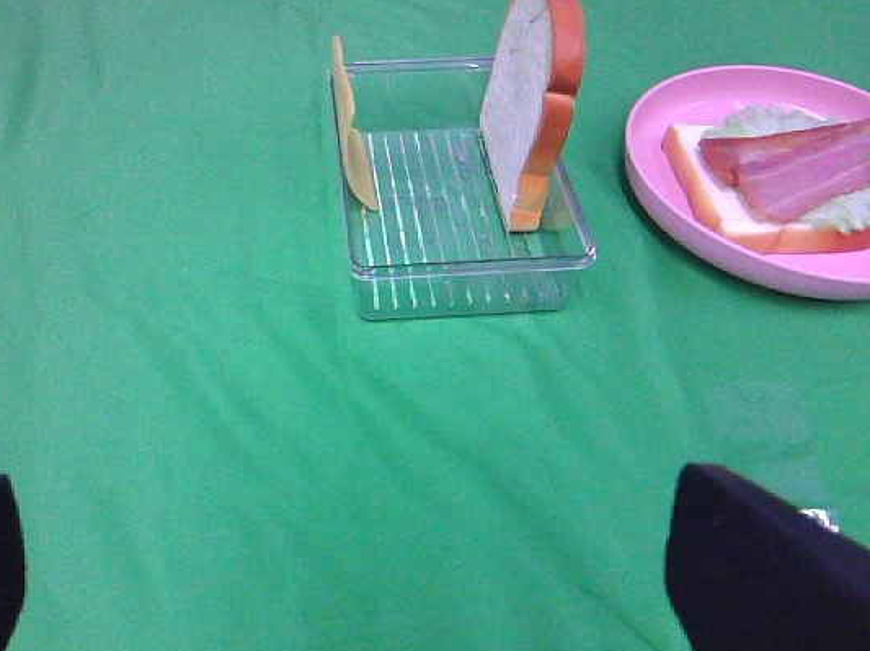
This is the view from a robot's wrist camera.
What's the straight-line gap from fingertip to the tray located at x=421, y=165? Answer in centimeters. Answer in JSON. Answer: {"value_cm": 44.9}
